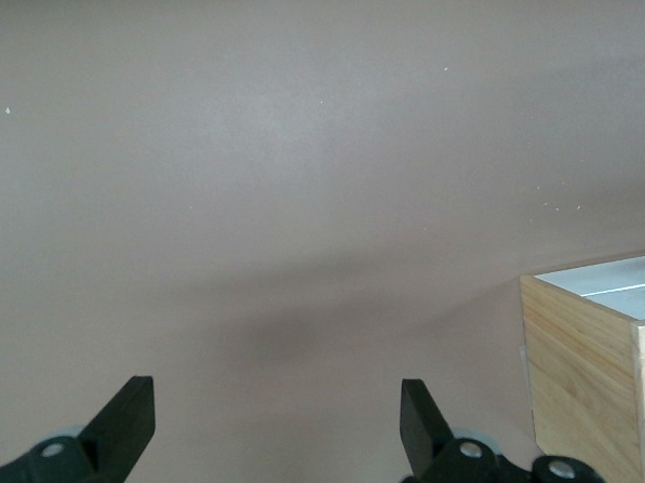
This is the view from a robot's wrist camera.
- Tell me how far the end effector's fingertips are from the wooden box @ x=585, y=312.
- 17.1in
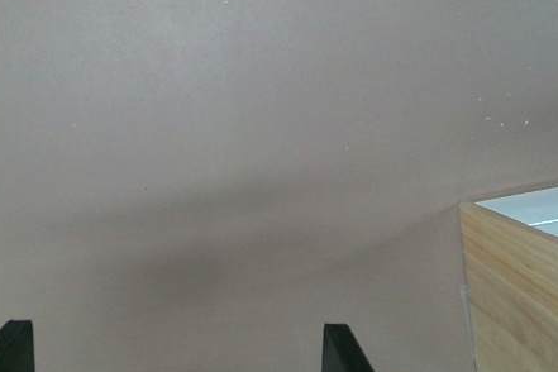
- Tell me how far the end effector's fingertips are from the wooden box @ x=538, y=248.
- 16.9in
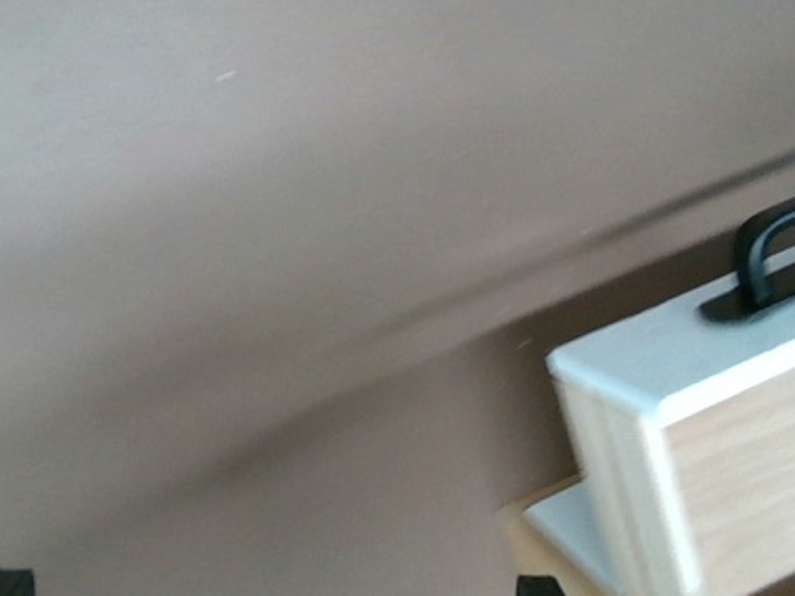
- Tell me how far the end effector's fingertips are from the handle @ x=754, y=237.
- 11.2in
